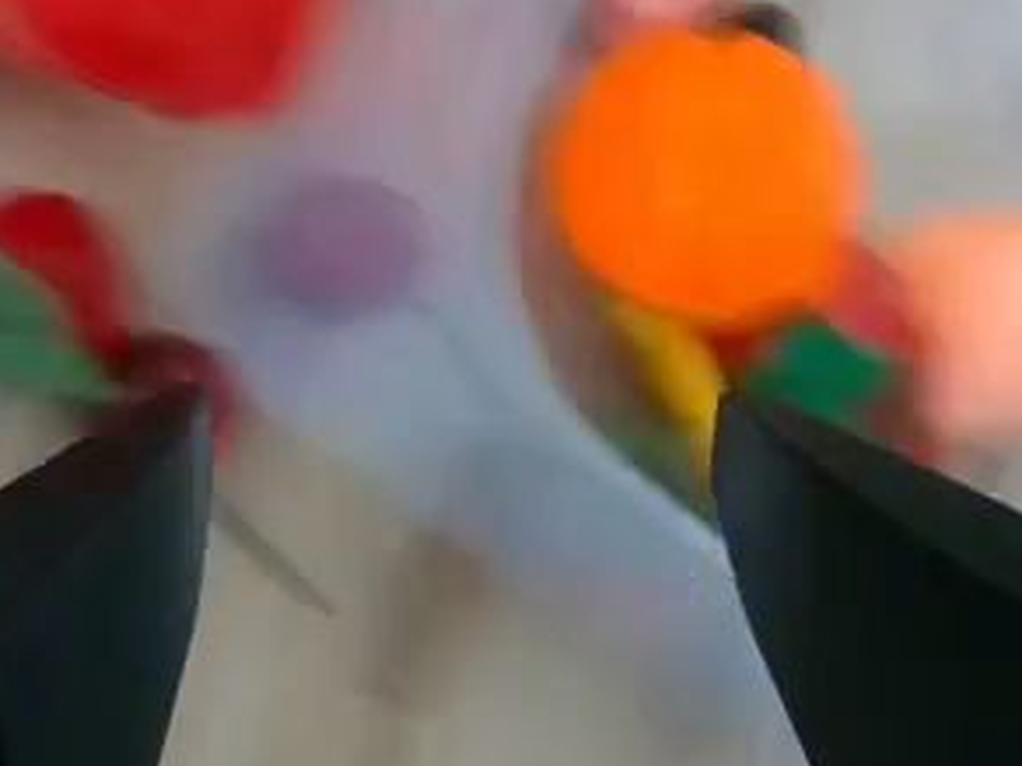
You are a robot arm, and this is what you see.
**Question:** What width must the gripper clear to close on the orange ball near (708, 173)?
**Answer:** 5.1 cm.

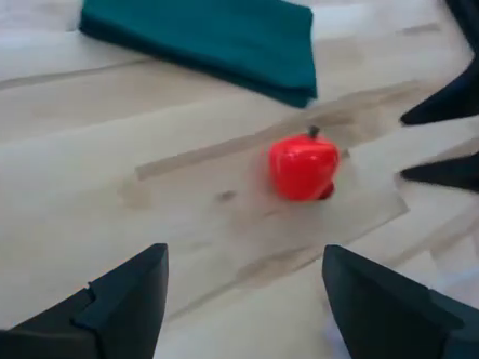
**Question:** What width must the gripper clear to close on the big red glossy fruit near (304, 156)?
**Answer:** 5.7 cm.

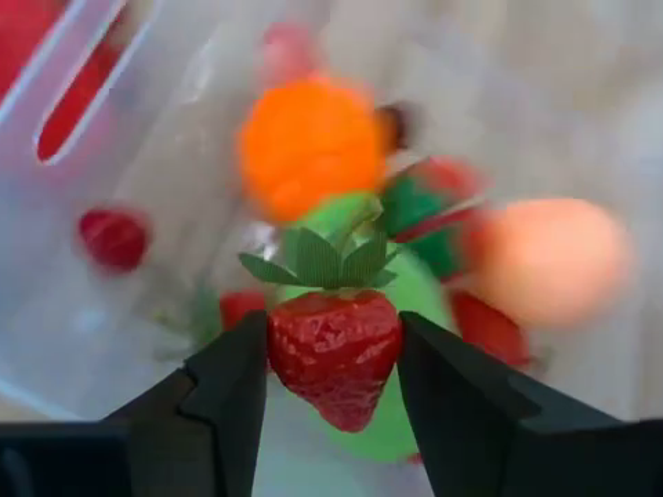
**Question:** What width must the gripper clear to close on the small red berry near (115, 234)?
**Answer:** 2.4 cm.

